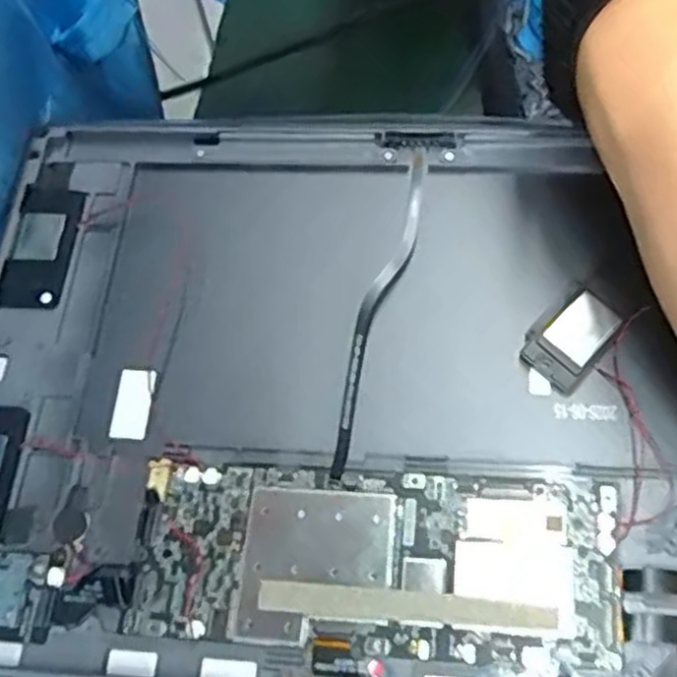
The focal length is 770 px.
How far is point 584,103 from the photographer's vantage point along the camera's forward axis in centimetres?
17.7

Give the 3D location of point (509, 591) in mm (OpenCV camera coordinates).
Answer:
(42, 62, 184)

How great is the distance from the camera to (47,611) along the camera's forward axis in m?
0.20

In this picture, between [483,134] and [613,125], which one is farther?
[483,134]

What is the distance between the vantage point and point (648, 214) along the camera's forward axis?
0.541ft

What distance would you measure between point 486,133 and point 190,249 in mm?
100

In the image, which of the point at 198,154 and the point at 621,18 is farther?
the point at 198,154

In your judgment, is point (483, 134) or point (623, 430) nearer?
point (623, 430)

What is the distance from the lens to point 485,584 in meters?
0.19

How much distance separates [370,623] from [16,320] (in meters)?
0.14

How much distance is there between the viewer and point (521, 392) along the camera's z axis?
208mm

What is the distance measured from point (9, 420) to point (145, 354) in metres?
0.04

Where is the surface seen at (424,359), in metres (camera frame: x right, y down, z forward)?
(0.025, 0.006, 0.220)

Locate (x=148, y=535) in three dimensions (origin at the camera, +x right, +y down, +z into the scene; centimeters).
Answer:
(-5.0, 5.2, 20.8)

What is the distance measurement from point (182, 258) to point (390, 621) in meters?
0.13

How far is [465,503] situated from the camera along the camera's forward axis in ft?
0.64

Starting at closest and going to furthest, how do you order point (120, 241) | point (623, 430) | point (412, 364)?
point (623, 430)
point (412, 364)
point (120, 241)

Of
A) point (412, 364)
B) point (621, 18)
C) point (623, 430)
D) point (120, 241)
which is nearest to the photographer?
point (621, 18)

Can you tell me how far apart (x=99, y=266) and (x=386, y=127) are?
99 millimetres

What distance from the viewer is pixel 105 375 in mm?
230

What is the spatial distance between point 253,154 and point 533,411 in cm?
12.1

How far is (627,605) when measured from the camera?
0.18m

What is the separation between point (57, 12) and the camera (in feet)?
0.91
